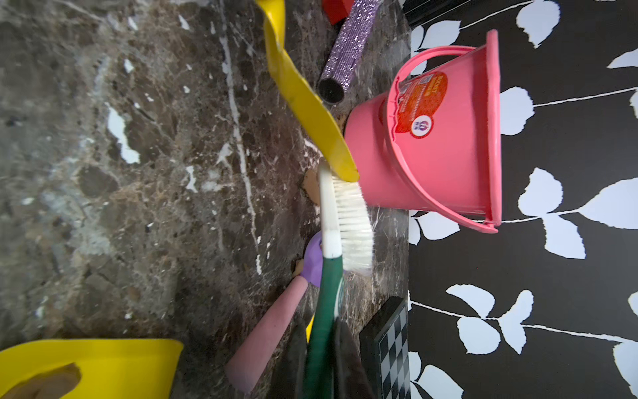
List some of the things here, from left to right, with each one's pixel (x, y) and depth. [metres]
purple glitter tube: [336, 78], 0.264 m
black checkered box: [383, 342], 0.365 m
pink bucket: [435, 146], 0.234 m

